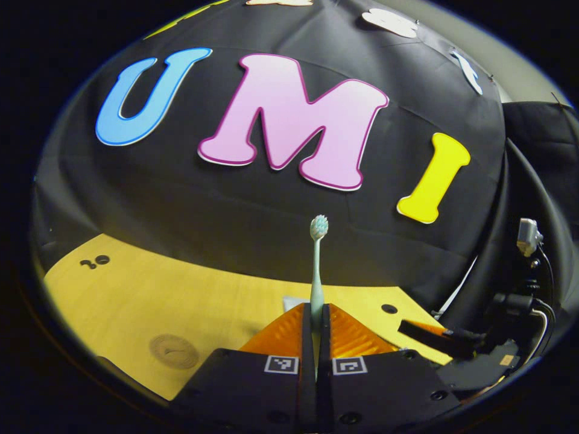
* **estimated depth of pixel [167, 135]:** 32.7 centimetres
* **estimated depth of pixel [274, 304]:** 42.0 centimetres
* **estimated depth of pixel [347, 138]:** 39.7 centimetres
